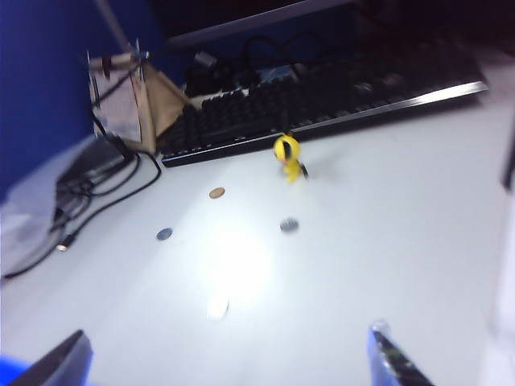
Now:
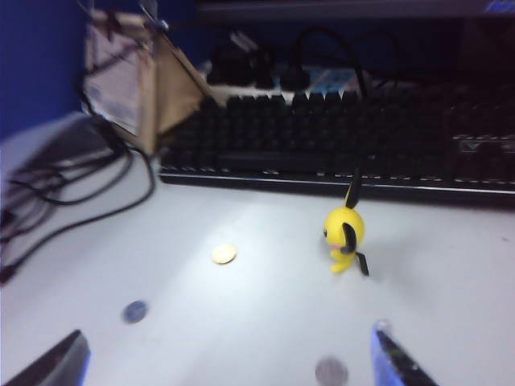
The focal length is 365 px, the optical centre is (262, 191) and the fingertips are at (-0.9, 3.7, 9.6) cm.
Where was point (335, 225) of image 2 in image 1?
[279, 146]
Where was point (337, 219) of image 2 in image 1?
[280, 141]
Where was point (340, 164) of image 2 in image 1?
[284, 119]
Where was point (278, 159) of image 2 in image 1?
[244, 126]
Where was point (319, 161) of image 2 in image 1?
[271, 121]
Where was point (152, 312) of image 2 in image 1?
[176, 231]
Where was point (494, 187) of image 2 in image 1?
[381, 108]
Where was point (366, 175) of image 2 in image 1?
[302, 123]
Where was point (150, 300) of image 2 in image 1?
[173, 226]
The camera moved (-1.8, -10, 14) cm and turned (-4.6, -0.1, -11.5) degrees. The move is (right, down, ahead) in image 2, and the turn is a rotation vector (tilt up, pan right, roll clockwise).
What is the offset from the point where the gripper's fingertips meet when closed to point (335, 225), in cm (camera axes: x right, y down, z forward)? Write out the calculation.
Match in image 1: (279, 146)
Lens distortion: small
Without the rotation = (279, 146) rotated by (4.6, 0.1, 11.5) degrees = (292, 121)
Shift in y = 121 - 225 = -104 px
Pixels from centre = 121 - 191 = -70 px
Depth = (focal length * move down - pixels from centre * move ahead) / shift = (365 * (-10) - (-70) * 14) / (-104) = (-3650 - (-980)) / (-104) = -2670 / (-104) = 25.7 cm
Right of the camera = (x - centre x) * depth / focal length = (335 - 262) * 25.7 / 365 = 5.1 cm
Down from the camera = (y - centre y) * depth / focal length = (225 - 191) * 25.7 / 365 = 2.4 cm
From the fingertips = (right, down, depth) - fingertips = (5.1, 2.4, 25.7) - (-0.9, 3.7, 9.6) = (6.0, -1.3, 16.1) cm
Would closing now pinch that exact spot? no
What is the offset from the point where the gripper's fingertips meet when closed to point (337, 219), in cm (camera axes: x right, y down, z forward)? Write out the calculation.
Match in image 1: (280, 141)
Lens distortion: small
Without the rotation = (280, 141) rotated by (4.6, 0.1, 11.5) degrees = (294, 116)
Shift in y = 116 - 219 = -103 px
Pixels from centre = 116 - 191 = -75 px
Depth = (focal length * move down - pixels from centre * move ahead) / shift = (365 * (-10) - (-75) * 14) / (-103) = (-3650 - (-1050)) / (-103) = -2600 / (-103) = 25.2 cm
Right of the camera = (x - centre x) * depth / focal length = (337 - 262) * 25.2 / 365 = 5.2 cm
Down from the camera = (y - centre y) * depth / focal length = (219 - 191) * 25.2 / 365 = 1.9 cm
From the fingertips = (right, down, depth) - fingertips = (5.2, 1.9, 25.2) - (-0.9, 3.7, 9.6) = (6.1, -1.8, 15.6) cm
Would closing now pinch that exact spot? no
